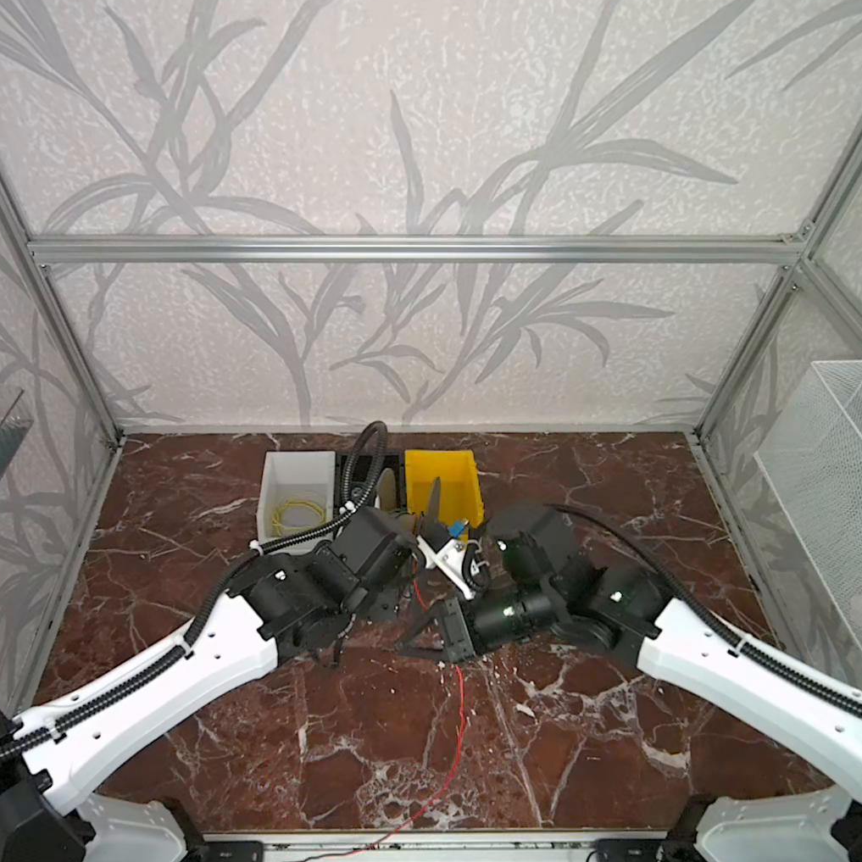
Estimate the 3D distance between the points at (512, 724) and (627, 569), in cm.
41.2
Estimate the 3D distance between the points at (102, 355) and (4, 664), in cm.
54.6
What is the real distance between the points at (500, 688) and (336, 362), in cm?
63.9
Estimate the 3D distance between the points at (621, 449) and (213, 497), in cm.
78.4
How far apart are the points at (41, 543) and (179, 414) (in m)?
0.357
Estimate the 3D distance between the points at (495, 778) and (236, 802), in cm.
34.1
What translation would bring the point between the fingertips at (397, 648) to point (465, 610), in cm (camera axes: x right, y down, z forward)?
6.7, -5.3, -5.8
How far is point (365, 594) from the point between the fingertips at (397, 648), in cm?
14.1
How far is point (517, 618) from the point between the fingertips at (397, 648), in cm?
14.6
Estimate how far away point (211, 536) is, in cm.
108.1
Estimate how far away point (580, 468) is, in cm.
118.5
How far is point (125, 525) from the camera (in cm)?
109.5
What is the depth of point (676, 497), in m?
1.139
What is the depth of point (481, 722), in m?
0.875
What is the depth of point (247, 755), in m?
0.849
